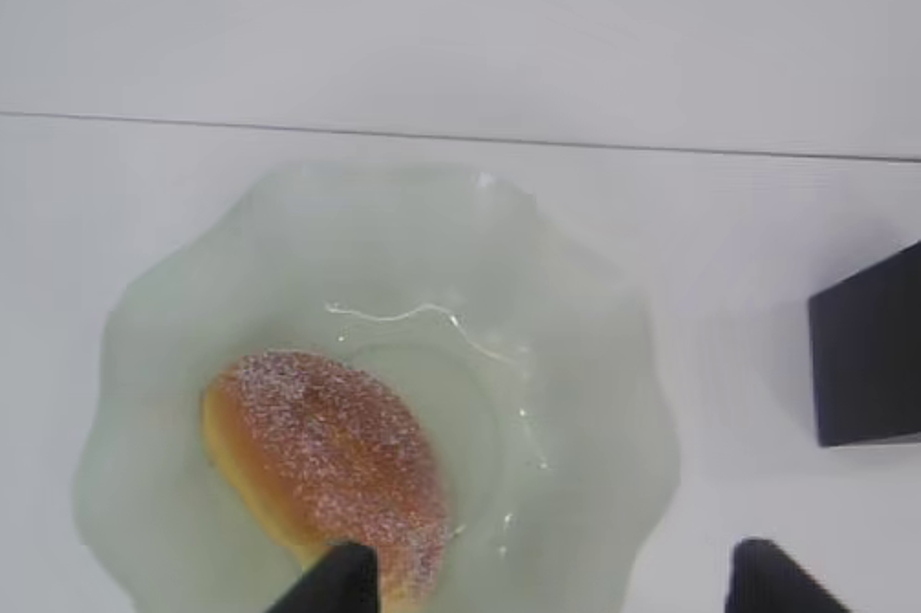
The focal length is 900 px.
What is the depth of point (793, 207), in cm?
43.2
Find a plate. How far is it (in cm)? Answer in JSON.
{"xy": [574, 326], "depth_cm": 37.1}
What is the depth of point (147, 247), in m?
0.382
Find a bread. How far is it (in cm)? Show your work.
Position in the image: (326, 463)
Edge pixels: (219, 373), (442, 551)
Apparent size = sqrt((442 - 219)**2 + (551 - 373)**2) = 285 px
Real size ~ 10.6 cm
Distance from the camera = focal length * real size / apparent size = 900 * 10.6 / 285 = 33.5 cm
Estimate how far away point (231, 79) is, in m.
0.398
